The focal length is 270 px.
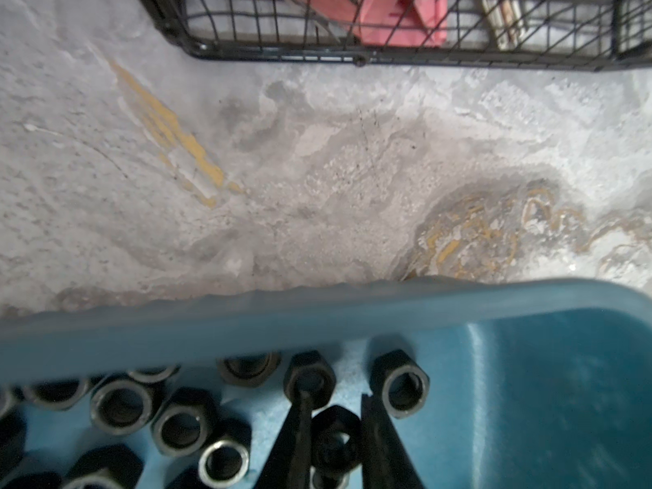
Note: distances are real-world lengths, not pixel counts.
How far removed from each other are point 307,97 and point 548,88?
4.26 inches

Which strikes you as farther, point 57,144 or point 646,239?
point 646,239

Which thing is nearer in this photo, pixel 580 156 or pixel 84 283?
pixel 84 283

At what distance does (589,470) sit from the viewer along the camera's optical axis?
8.2 centimetres

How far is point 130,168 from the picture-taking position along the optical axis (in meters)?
0.09

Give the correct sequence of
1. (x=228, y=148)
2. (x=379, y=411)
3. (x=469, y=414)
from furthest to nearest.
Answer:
(x=469, y=414), (x=228, y=148), (x=379, y=411)

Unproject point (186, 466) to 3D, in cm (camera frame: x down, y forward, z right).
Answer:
(7.7, 10.2, -5.1)

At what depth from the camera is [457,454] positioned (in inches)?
4.93

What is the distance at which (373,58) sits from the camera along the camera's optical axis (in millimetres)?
101

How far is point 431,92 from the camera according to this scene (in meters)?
0.11

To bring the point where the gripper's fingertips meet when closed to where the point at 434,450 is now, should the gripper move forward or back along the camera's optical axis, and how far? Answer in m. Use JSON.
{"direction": "forward", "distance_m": 0.029}

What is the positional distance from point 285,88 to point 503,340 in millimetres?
124

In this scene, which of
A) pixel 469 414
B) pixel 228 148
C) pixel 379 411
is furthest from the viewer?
pixel 469 414

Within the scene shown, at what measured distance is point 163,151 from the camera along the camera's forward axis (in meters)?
0.10

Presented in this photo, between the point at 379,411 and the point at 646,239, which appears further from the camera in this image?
the point at 646,239

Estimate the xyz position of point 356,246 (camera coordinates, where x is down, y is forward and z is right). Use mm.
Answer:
(1, 111, 13)

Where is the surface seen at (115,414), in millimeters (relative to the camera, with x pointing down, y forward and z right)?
(52, 91, -69)

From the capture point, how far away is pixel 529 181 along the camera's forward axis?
0.401 feet

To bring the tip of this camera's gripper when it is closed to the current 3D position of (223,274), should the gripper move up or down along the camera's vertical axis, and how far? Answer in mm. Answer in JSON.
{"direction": "up", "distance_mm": 42}

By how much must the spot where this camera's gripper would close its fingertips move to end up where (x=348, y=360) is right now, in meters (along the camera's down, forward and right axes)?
(-0.008, 0.015, 0.006)

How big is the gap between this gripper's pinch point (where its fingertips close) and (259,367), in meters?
0.03

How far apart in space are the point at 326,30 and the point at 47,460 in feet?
0.55

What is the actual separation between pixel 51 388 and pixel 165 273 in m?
0.04

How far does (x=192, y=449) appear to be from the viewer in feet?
0.31

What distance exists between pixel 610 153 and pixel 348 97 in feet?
0.44

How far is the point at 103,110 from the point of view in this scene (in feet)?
0.30

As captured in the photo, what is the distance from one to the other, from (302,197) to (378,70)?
54mm
